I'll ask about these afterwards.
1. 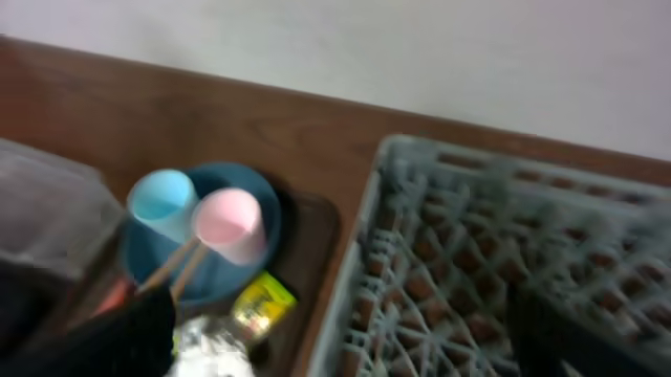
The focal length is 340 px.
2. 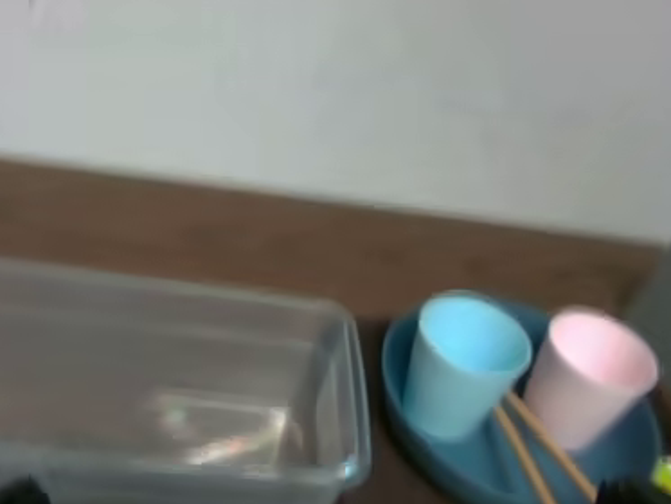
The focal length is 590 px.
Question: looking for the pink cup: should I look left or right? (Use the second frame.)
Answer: Right.

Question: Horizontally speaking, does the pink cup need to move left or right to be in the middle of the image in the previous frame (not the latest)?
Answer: Right.

